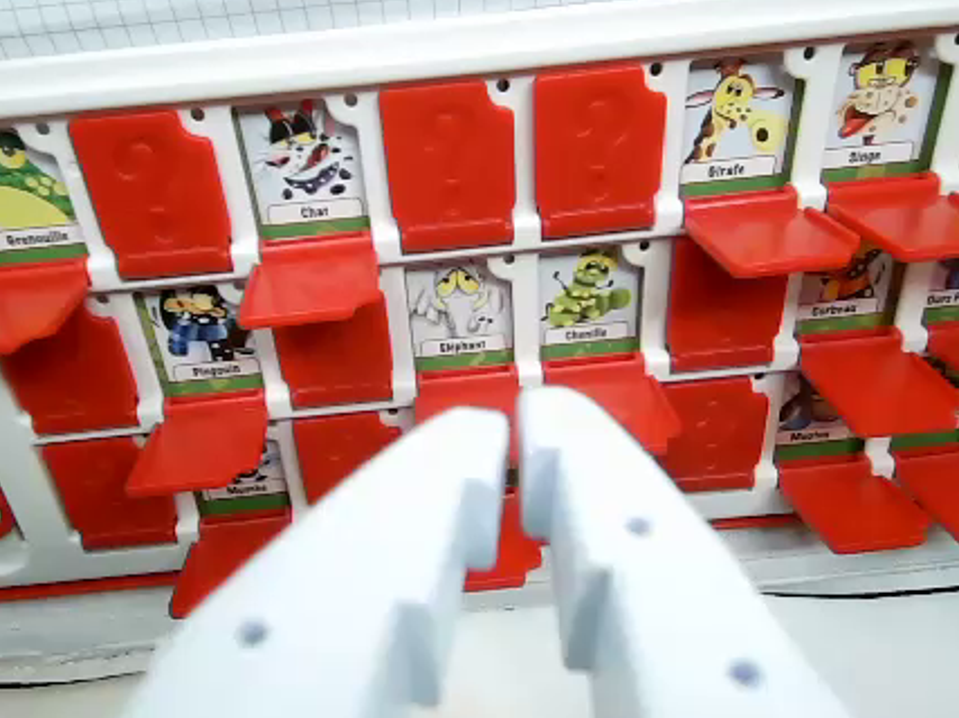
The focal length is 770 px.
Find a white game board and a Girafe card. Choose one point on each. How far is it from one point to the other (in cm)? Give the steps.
White game board: pixel (448, 43), depth: about 15.5 cm
Girafe card: pixel (737, 122), depth: about 17.4 cm
Gap in the image plane: about 6.6 cm
Depth gap = 17.4 - 15.5 = 1.9 cm
Total distance = sqrt(gap in the image plane^2 + depth gap^2) = sqrt(6.6^2 + 1.9^2) = 6.9 cm
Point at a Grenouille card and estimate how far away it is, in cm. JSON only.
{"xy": [5, 189], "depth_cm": 16.9}
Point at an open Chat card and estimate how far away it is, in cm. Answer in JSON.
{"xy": [299, 167], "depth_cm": 17.4}
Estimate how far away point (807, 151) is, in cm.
17.3
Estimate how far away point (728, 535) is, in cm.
22.4
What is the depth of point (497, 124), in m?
0.164
